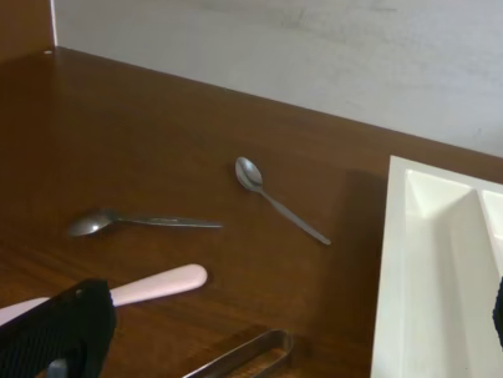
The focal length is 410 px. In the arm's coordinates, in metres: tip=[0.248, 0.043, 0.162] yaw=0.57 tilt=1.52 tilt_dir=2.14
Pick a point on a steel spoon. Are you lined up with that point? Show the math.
Steel spoon: pixel (249, 176)
Spot straight below the gripper: below the image
Error right in the image ≈ -0.035 m
Error up in the image ≈ 0.304 m
Image right, in the arm's axes = (cos(yaw), sin(yaw)) = (cos(0.57), sin(0.57)) = (0.842, 0.540)
Image up, in the arm's axes = (-sin(yaw), cos(yaw)) = (-0.540, 0.842)
Move = error right × image right + error up × image up = -0.035 × (0.842, 0.540) + 0.304 × (-0.540, 0.842) = (-0.194, 0.237) m
Target = tip + move = (0.248, 0.043) + (-0.194, 0.237) = (0.054, 0.280) m
Distance to move = √((-0.194)² + 0.237²) = 0.306 m
Lined up (within 0.02 m)? 0.306 ≥ 0.02, so no
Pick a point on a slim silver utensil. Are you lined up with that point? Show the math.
Slim silver utensil: pixel (100, 217)
Spot straight below the gripper: below the image
Error right in the image ≈ -0.148 m
Error up in the image ≈ 0.203 m
Image right, in the arm's axes = (cos(yaw), sin(yaw)) = (cos(0.57), sin(0.57)) = (0.842, 0.540)
Image up, in the arm's axes = (-sin(yaw), cos(yaw)) = (-0.540, 0.842)
Move = error right × image right + error up × image up = -0.148 × (0.842, 0.540) + 0.203 × (-0.540, 0.842) = (-0.234, 0.091) m
Target = tip + move = (0.248, 0.043) + (-0.234, 0.091) = (0.014, 0.134) m
Distance to move = √((-0.234)² + 0.091²) = 0.251 m
Lined up (within 0.02 m)? 0.251 ≥ 0.02, so no
